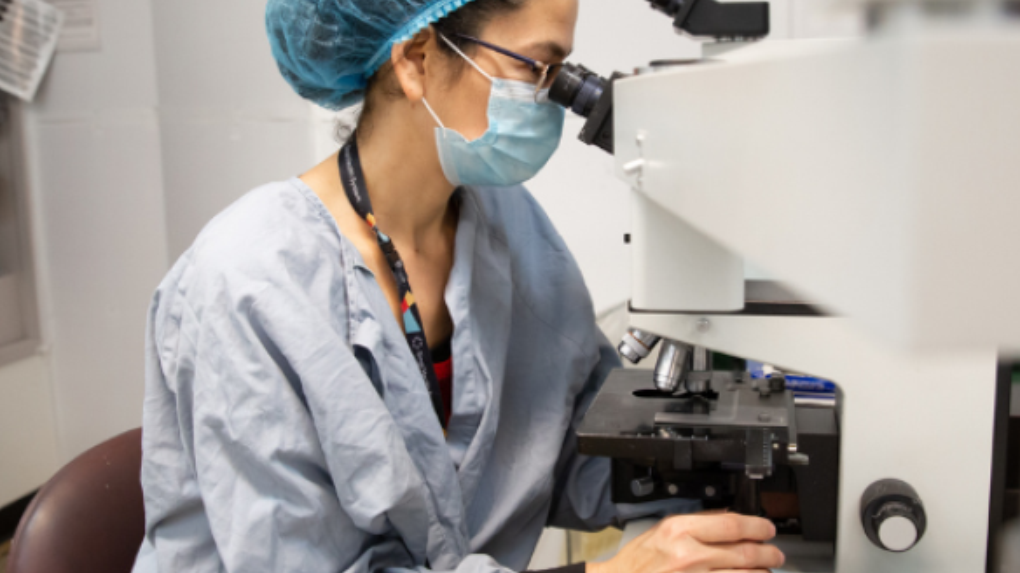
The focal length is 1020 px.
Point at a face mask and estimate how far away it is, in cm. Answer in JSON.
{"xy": [502, 137], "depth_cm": 104.7}
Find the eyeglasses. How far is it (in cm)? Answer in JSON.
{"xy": [526, 60], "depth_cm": 102.6}
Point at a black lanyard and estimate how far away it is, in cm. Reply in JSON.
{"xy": [399, 271], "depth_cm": 103.9}
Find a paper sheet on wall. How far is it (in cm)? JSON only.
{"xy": [11, 41], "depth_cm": 217.2}
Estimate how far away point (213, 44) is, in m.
1.79
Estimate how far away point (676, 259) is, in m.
0.80
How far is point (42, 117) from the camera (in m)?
2.25
